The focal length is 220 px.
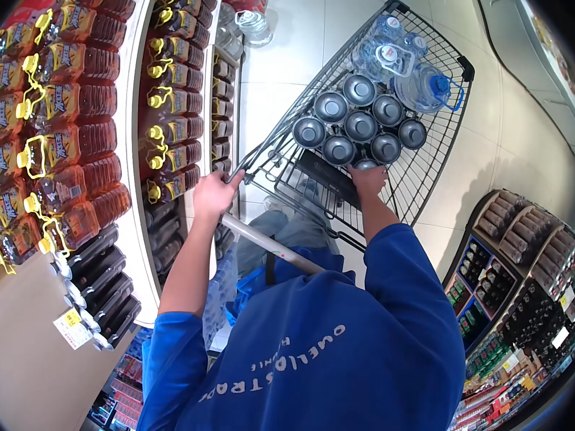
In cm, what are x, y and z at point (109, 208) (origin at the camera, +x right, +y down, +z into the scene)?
(-43.4, -2.2, 41.4)

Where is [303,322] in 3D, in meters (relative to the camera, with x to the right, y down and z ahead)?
(0.025, 0.150, 0.286)

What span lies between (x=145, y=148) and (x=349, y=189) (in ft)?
2.73

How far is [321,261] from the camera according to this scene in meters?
0.57

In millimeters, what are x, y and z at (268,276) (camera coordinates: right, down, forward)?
(-46, 155, 544)

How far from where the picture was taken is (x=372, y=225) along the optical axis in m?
0.48

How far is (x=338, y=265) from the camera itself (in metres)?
0.58

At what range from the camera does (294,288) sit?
36.1cm

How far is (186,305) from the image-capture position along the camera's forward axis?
31.3 centimetres

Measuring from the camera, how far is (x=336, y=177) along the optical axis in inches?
27.58

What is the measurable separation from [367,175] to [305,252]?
294mm

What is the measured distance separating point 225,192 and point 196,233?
0.10m

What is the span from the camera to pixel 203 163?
87.3 centimetres

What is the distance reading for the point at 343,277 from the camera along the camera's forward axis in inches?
18.17

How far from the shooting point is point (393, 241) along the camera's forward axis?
1.166 feet
